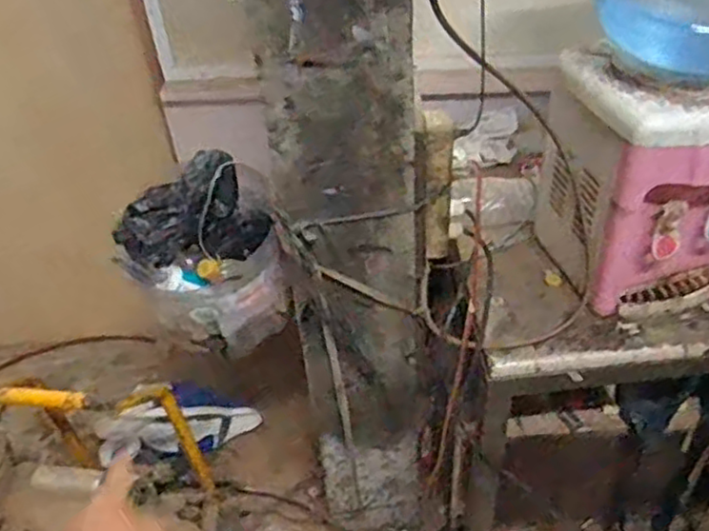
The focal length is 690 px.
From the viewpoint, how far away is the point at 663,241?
989 millimetres

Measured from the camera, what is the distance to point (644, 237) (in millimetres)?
988

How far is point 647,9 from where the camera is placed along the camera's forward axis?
0.82 m

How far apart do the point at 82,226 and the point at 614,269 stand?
1.39 m

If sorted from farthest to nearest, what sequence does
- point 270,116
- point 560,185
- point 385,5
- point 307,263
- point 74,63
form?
point 74,63 → point 560,185 → point 307,263 → point 270,116 → point 385,5

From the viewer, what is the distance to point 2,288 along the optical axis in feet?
6.44

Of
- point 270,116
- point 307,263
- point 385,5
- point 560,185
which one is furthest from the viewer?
point 560,185

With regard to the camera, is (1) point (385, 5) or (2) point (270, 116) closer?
(1) point (385, 5)

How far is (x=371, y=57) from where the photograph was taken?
2.677ft

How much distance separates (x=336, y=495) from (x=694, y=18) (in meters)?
1.08

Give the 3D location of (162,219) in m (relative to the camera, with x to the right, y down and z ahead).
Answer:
(-0.277, -0.066, 1.049)

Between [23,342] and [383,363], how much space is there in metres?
1.29

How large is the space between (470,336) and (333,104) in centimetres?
41.5

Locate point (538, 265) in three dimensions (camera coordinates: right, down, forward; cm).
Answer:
(32.0, 0.1, 115.6)

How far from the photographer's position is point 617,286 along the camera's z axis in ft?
3.42

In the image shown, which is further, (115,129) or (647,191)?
(115,129)

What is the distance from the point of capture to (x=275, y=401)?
5.988 feet

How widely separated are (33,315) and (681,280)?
1.69m

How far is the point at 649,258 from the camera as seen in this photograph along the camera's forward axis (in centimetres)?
102.0

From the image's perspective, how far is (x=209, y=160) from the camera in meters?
1.07

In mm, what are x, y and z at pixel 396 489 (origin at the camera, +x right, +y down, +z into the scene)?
(94, 481, 1453)

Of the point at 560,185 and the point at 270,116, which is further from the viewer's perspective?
the point at 560,185

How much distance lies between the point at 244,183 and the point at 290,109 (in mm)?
288
